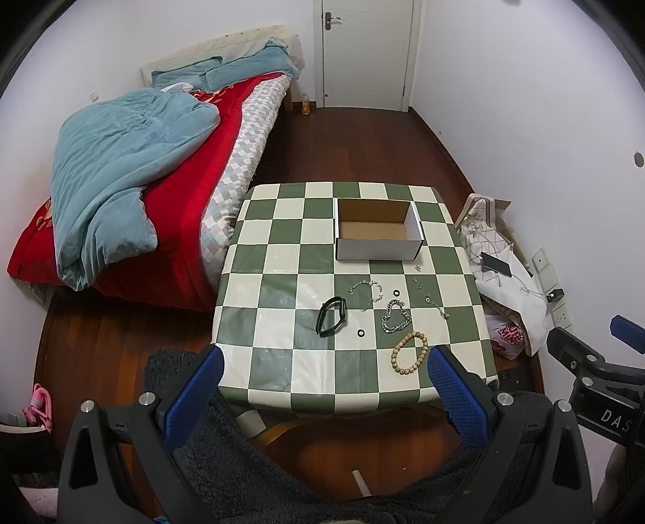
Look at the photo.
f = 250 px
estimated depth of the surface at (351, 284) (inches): 20.0
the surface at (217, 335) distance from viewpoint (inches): 17.6
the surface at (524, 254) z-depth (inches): 34.0
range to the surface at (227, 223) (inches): 24.8
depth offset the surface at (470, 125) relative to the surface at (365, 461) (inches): 19.4
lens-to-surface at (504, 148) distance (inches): 35.1
